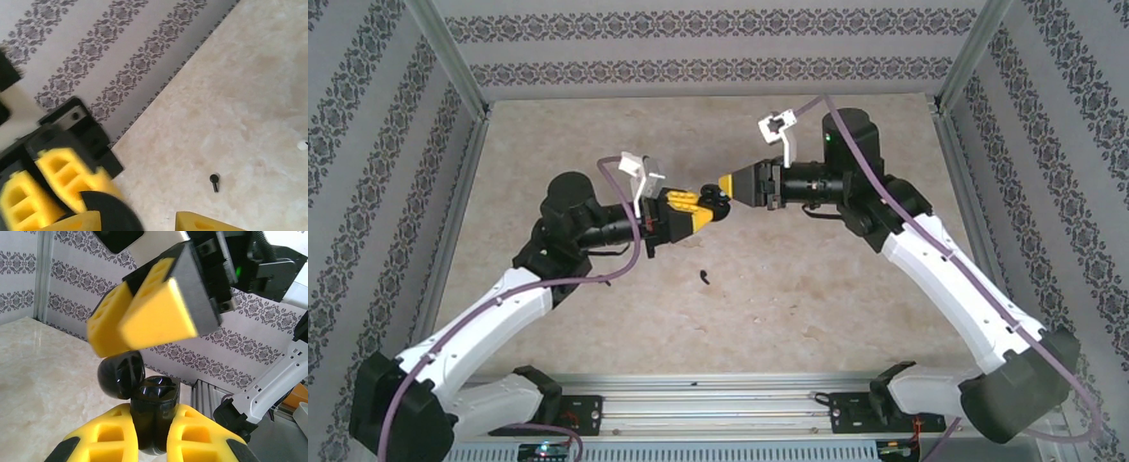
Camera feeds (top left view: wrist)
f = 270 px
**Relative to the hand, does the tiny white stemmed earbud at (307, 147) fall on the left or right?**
Right

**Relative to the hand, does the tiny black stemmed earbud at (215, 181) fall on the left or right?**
Right

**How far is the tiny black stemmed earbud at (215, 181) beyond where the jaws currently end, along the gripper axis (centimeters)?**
~31.3 centimeters

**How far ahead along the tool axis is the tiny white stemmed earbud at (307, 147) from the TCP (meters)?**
~0.269 meters

